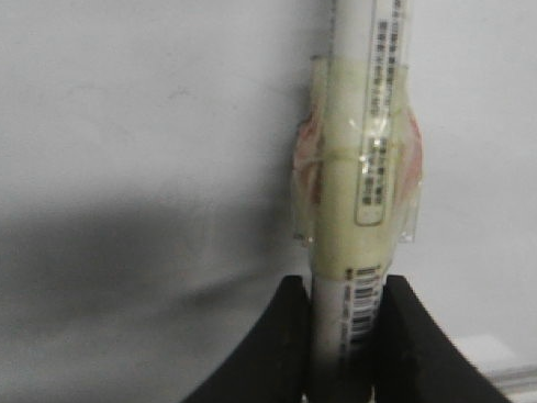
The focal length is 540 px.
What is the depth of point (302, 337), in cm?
9.0
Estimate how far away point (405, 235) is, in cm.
13.7
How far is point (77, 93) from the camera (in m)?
0.120
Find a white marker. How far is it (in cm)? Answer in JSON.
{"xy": [358, 150], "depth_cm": 9.2}
